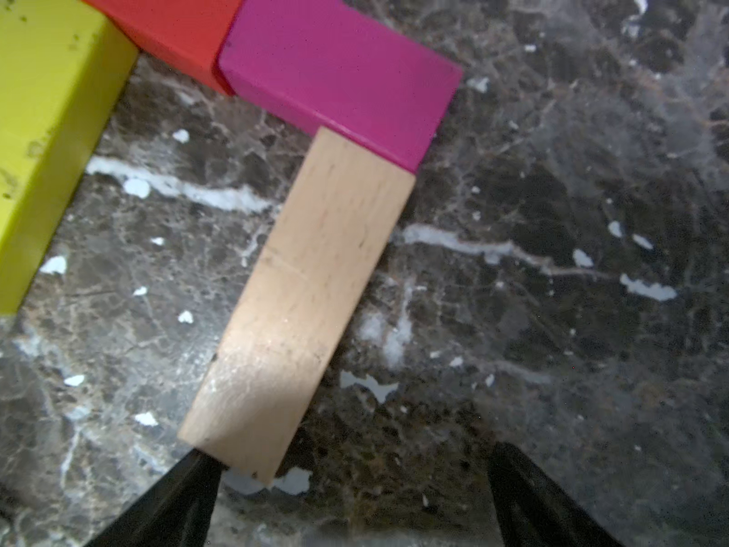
**Question:** find the forward offset of the pink block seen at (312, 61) from the fingertips along the gripper's axis
**Answer:** 3.4 centimetres

**Question:** Q: in the gripper's frame, how should the end effector translate to align with the pink block?
**Answer:** left by 1.1 centimetres, up by 10.0 centimetres

